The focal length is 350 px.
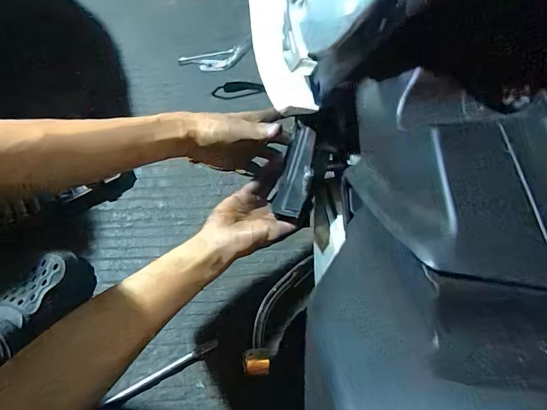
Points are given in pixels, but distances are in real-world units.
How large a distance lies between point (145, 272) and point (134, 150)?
13.3 cm

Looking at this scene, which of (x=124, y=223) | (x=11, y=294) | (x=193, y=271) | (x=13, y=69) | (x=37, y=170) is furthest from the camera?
(x=13, y=69)

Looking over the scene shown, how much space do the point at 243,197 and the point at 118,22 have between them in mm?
1826

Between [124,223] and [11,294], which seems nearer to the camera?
[11,294]

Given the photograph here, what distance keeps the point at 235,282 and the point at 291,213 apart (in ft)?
1.194

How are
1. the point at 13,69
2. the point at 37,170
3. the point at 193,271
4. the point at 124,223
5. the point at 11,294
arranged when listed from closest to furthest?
the point at 37,170
the point at 193,271
the point at 11,294
the point at 124,223
the point at 13,69

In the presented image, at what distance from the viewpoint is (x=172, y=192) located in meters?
0.663

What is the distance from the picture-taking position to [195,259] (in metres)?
0.387

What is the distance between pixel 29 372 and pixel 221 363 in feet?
0.994

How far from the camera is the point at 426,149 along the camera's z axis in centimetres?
13.9

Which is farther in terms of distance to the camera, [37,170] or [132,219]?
[132,219]

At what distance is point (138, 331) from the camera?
33.6cm

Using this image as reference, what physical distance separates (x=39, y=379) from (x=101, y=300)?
83 mm

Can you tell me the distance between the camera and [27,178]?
316 millimetres

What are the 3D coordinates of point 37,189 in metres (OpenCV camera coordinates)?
(-0.237, -0.015, 0.331)

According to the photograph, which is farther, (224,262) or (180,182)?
(180,182)

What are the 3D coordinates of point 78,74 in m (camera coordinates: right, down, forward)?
(-0.466, -0.312, 0.798)

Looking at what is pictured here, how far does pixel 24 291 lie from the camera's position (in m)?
0.502

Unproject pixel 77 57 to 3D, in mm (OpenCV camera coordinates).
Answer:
(-469, -352, 798)

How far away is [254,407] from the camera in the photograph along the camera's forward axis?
0.522 m

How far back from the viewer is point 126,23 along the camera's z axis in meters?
1.785

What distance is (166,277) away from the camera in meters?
0.370

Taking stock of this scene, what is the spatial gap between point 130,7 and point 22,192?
183.6 centimetres
